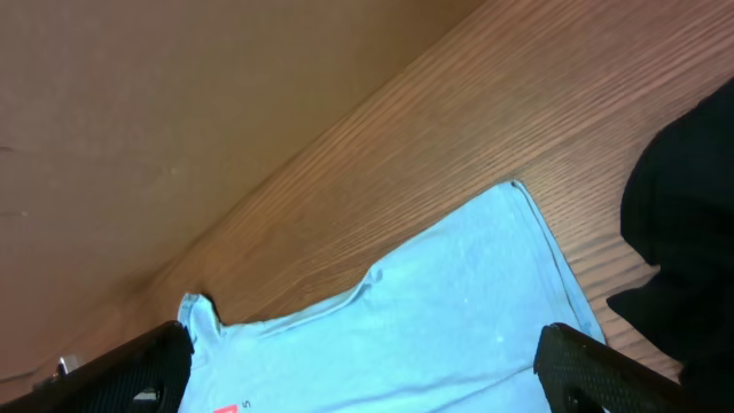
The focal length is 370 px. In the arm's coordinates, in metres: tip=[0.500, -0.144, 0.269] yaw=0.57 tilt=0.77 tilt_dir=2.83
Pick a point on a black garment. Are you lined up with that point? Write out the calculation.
Black garment: at (679, 191)
Where the gripper would land if it went straight down: (529, 283)
Gap right in the picture ≈ 0.107 m
Gap up in the picture ≈ 0.072 m
Picture right, in the arm's axes = (cos(yaw), sin(yaw)) = (cos(0.57), sin(0.57)) = (0.842, 0.540)
Picture up, in the arm's axes = (-sin(yaw), cos(yaw)) = (-0.540, 0.842)
Move = gap right * picture right + gap up * picture up = 0.107 * (0.842, 0.540) + 0.072 * (-0.540, 0.842) = (0.051, 0.118) m
Target = tip + move = (0.500, -0.144) + (0.051, 0.118) = (0.551, -0.026) m
Distance to move = sqrt(0.051^2 + 0.118^2) = 0.129 m
Lined up (within 0.02 m)? 0.129 >= 0.02, so no
